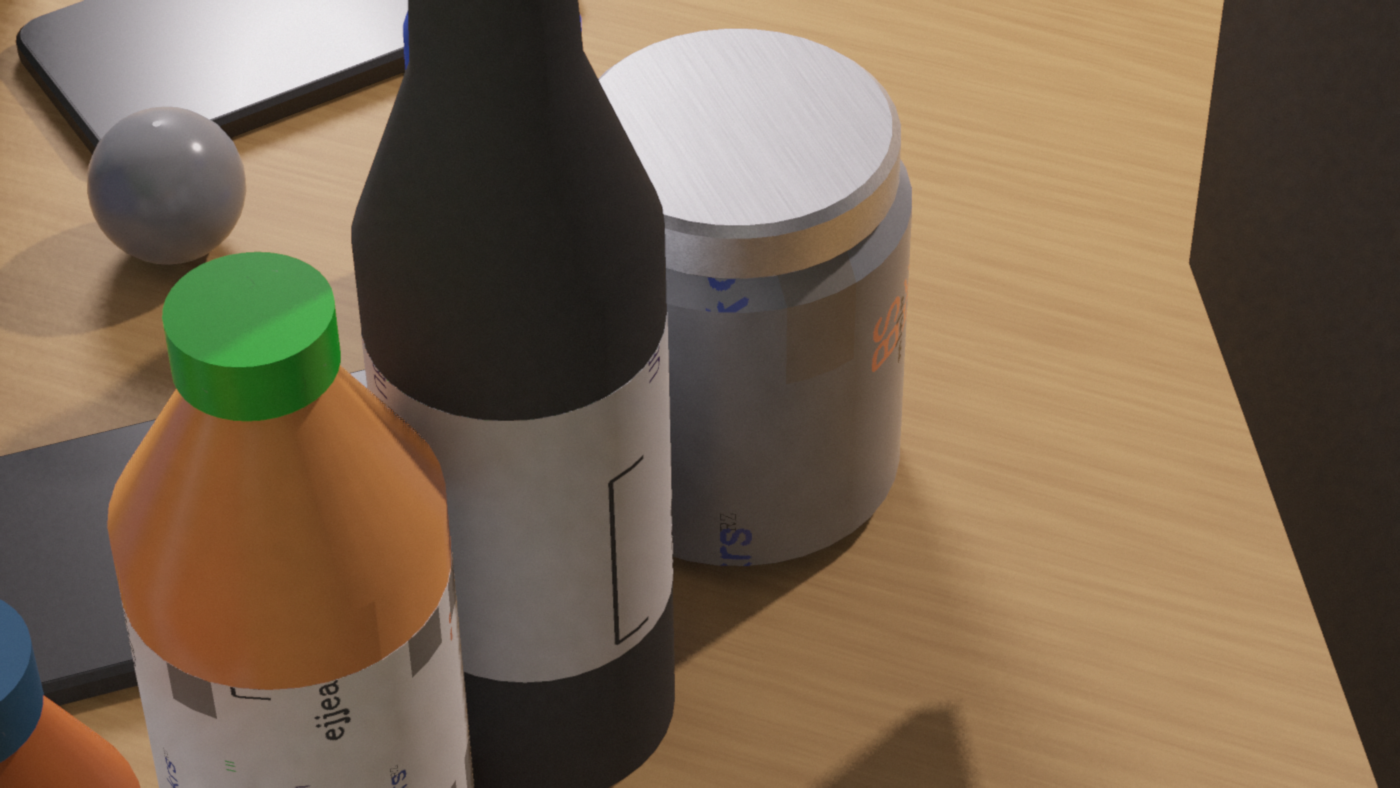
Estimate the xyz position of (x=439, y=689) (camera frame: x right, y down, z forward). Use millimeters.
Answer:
(-50, 56, 594)

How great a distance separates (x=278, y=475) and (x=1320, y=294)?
0.194m

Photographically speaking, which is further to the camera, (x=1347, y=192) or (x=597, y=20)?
(x=597, y=20)

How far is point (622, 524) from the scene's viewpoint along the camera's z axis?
62.2cm

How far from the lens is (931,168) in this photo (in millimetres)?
822

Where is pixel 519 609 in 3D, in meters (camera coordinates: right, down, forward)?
(-0.036, 0.043, 0.627)

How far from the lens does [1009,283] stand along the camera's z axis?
2.590ft

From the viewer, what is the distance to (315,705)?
0.571 m

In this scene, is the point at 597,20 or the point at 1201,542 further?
the point at 597,20

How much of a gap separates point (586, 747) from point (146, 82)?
26.9 cm

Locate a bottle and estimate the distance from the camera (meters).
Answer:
(286, 555), 0.553 meters

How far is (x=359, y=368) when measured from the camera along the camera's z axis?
769 mm

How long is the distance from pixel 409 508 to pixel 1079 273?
27.5cm

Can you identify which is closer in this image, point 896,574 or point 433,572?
point 433,572

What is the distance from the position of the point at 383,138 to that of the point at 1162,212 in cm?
29.0

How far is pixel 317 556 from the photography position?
55.4 centimetres

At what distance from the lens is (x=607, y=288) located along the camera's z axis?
57.8 centimetres

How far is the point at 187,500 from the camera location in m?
0.554
